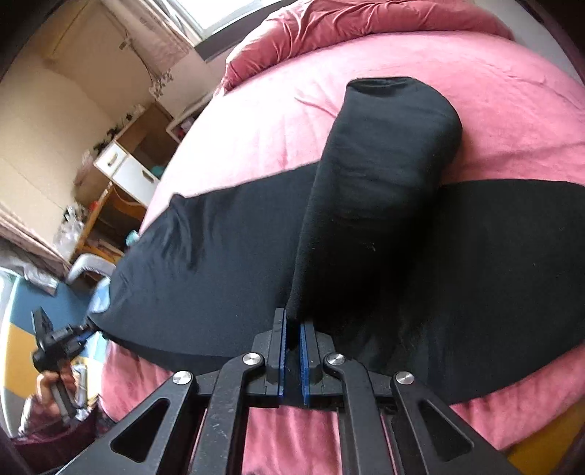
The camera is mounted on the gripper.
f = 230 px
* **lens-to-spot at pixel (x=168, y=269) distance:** 0.242 m
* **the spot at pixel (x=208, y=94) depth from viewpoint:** 1.355 m
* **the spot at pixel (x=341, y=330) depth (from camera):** 0.123 m
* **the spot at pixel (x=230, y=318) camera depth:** 0.177 m
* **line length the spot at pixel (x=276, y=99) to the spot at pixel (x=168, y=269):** 0.439 m
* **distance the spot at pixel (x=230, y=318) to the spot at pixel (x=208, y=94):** 1.857 m
